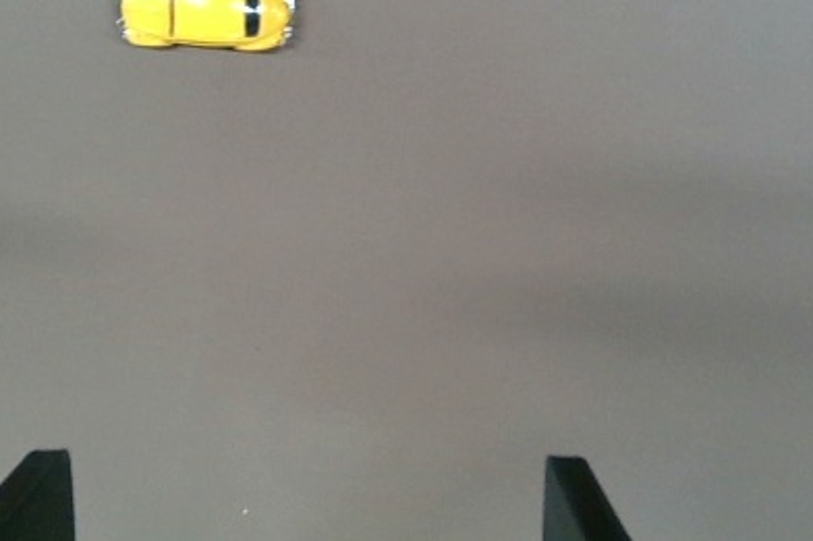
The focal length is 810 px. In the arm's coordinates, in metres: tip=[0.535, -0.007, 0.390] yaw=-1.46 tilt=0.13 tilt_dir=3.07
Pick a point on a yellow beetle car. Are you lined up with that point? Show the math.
Yellow beetle car: pixel (166, 7)
Going straight down, the gripper lands at: (359, 127)
Gap right in the picture ~ -0.116 m
Gap up in the picture ~ 0.083 m
Picture right, in the arm's axes = (cos(yaw), sin(yaw)) = (cos(-1.46), sin(-1.46)) = (0.111, -0.994)
Picture up, in the arm's axes = (-sin(yaw), cos(yaw)) = (0.994, 0.111)
Move = gap right * picture right + gap up * picture up = -0.116 * (0.111, -0.994) + 0.083 * (0.994, 0.111) = (0.070, 0.125) m
Target = tip + move = (0.535, -0.007) + (0.070, 0.125) = (0.605, 0.118) m
Length of the move = sqrt(0.070**2 + 0.125**2) = 0.143 m
Lined up (within 0.02 m)? 0.143 >= 0.02, so no
